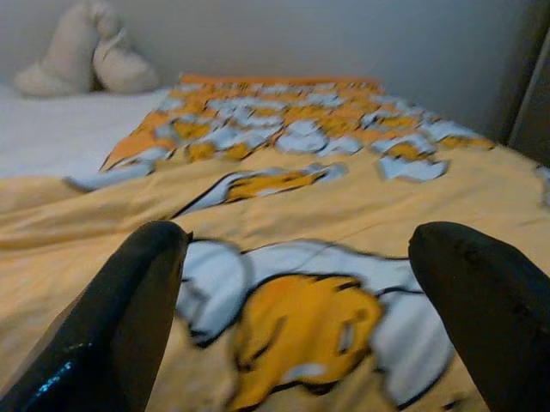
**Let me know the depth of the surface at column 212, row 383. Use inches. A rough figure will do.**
13 inches

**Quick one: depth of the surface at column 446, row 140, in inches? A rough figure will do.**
29 inches

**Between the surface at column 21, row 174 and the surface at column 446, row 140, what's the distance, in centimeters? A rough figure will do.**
82 centimeters

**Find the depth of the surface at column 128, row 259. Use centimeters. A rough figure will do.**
7 centimeters

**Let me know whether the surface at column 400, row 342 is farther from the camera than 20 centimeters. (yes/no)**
Yes

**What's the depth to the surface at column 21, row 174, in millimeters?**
611 millimeters

